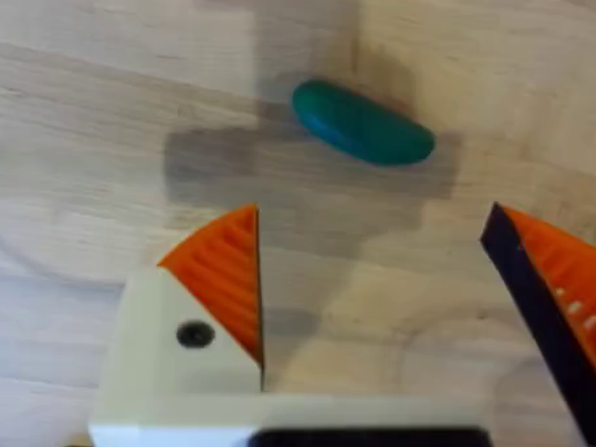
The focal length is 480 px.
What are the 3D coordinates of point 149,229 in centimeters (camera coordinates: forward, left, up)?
(30.4, 9.6, -0.4)

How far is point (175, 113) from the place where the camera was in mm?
286

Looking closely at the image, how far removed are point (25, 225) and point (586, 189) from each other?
1.235ft

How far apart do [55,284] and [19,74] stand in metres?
0.132

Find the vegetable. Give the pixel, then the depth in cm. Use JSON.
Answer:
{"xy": [362, 122], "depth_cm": 28.7}

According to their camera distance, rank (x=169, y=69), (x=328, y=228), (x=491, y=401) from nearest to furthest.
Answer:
(x=169, y=69)
(x=328, y=228)
(x=491, y=401)

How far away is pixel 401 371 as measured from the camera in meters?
0.369

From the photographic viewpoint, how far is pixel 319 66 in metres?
0.294

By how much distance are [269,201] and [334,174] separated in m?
0.046

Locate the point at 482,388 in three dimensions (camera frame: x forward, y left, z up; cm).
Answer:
(38.5, -14.3, -12.9)

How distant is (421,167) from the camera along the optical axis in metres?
0.324

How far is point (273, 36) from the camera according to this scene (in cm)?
28.4

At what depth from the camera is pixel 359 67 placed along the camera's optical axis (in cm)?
29.9

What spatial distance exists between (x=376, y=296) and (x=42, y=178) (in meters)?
0.236

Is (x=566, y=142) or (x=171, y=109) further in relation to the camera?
(x=566, y=142)

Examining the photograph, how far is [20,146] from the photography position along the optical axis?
0.276 metres

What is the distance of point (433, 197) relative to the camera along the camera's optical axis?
33.2 centimetres

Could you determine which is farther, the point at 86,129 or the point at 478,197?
the point at 478,197
